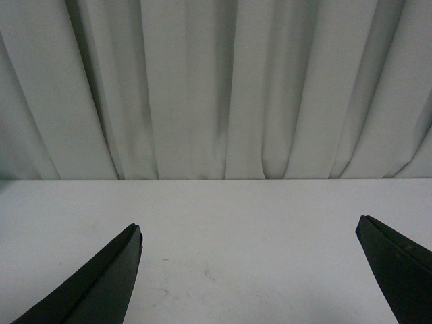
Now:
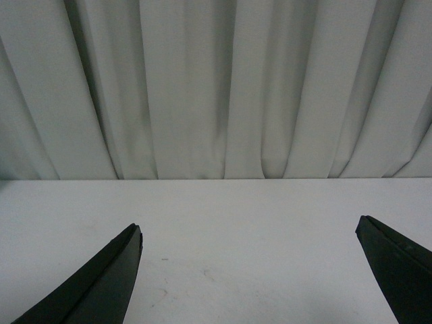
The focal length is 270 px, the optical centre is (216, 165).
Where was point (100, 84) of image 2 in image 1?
[101, 85]
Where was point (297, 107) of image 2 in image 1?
[298, 108]
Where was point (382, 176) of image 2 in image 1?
[382, 176]
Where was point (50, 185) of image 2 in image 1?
[51, 185]
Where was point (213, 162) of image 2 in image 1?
[214, 162]
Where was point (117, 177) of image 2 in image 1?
[118, 177]
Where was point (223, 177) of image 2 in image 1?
[223, 177]
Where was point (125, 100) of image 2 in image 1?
[126, 101]
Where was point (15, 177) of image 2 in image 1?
[16, 177]
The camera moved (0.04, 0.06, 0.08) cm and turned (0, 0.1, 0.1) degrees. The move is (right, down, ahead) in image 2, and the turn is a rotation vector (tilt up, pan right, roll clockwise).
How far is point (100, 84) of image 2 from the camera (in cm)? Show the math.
In image 1: (101, 85)
Lens distortion: small
With the camera's turn undone = (101, 85) rotated by (0, -0.1, -0.1) degrees = (100, 85)
Parallax in y = 85 - 84 = 1 px, too small to triangulate
Estimated depth ~ 45.8 cm
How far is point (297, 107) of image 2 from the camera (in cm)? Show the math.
In image 1: (298, 108)
Lens distortion: small
With the camera's turn undone = (298, 108) rotated by (0, -0.1, -0.1) degrees = (297, 108)
Parallax in y = 108 - 107 = 1 px, too small to triangulate
Estimated depth ~ 48.8 cm
